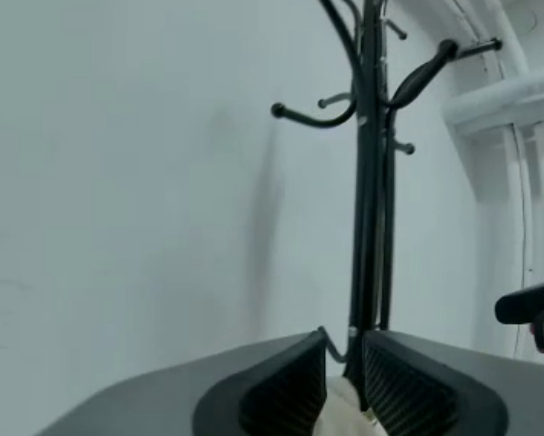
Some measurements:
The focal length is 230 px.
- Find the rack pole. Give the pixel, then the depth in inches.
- (372, 141), 10 inches
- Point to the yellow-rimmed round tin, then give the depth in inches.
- Not in the image.
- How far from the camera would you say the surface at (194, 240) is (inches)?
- Around 22 inches.
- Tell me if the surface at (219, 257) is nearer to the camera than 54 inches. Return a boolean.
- True
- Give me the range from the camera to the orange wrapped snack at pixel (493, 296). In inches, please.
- Can't see any orange wrapped snack.
